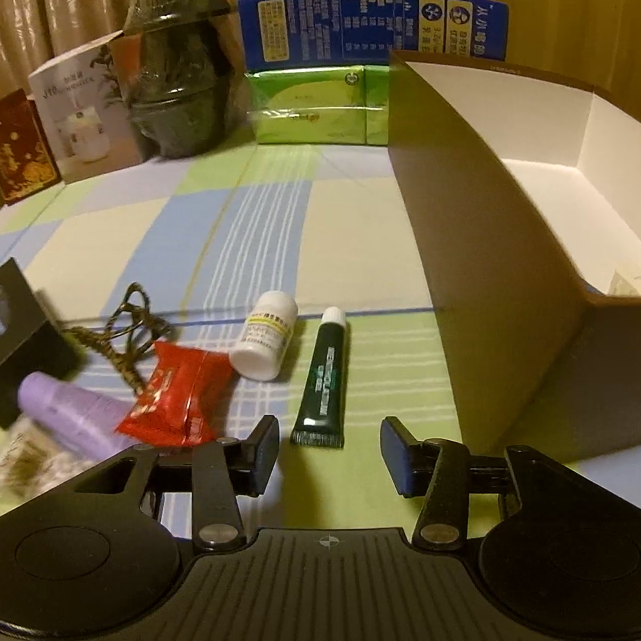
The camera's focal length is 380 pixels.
From the viewpoint of someone looking back toward the camera, is the purple tube right of the white cap seen at <333, 314>?
Yes.
Suppose the image were accidentally flipped top-to-bottom. On which side of centre would the purple tube then be, right or left?
Left.
If this photo were turned upside down, which would then appear higher in it: the white cap seen at <333, 314> or the purple tube?
The purple tube.
For which would a laser rangefinder at the camera measure a longer light flight time: the blue pack or the small white bottle seen at <258, 355>?
The blue pack.
With y growing downward, would a filter keeping objects whose y is greater than the y of the white cap seen at <333, 314> keep the purple tube?
Yes.
Working up from the photo's lower edge, would the blue pack be met sooner than the small white bottle seen at <258, 355>?
No.
